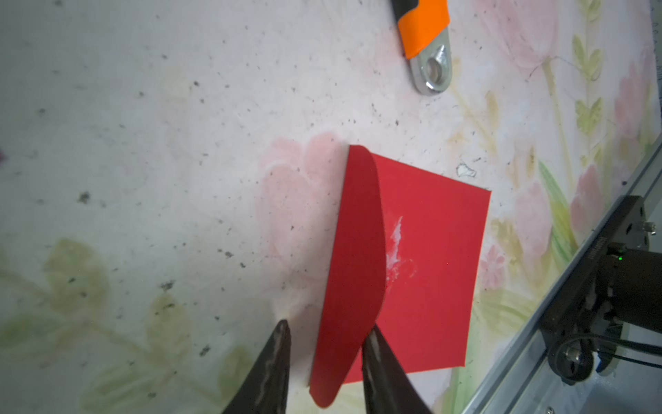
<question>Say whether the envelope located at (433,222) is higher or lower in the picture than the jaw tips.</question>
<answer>higher</answer>
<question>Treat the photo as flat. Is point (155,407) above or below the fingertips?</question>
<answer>below</answer>
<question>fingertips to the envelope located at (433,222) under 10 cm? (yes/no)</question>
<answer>yes</answer>
